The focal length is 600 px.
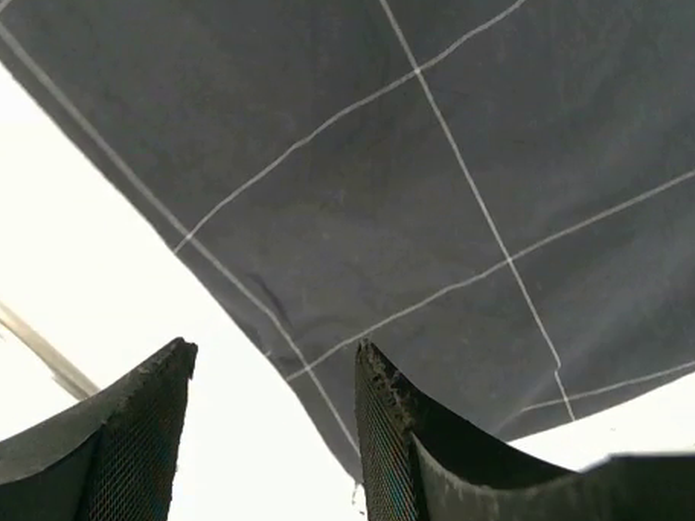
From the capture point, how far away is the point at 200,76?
0.19m

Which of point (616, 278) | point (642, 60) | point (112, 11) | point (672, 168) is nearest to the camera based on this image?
point (112, 11)

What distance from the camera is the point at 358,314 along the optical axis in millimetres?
255

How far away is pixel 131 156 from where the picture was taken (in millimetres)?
204

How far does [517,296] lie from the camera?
0.26 meters

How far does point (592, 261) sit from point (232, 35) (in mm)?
165

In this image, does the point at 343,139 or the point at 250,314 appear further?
the point at 250,314

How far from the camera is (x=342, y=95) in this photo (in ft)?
0.65

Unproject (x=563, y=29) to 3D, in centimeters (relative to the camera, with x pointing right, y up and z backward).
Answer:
(6.6, 7.1, -19.4)

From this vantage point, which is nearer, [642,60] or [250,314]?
[642,60]

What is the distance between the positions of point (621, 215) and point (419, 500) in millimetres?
197

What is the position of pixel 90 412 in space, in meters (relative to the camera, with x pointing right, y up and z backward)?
(-0.042, -0.025, -0.094)

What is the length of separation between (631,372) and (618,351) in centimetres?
1.6

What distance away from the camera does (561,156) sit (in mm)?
221

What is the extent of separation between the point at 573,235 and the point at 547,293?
2.9 centimetres

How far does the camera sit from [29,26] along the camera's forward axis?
175mm

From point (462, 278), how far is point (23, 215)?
17.3cm

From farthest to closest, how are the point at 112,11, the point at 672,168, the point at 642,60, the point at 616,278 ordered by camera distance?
the point at 616,278
the point at 672,168
the point at 642,60
the point at 112,11

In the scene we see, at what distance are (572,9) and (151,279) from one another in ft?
0.58

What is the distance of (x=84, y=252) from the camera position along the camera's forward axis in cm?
22.7

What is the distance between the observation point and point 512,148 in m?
0.22

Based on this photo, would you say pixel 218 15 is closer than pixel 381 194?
Yes

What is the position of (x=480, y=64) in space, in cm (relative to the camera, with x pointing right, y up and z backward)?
(4.2, 6.2, -19.6)
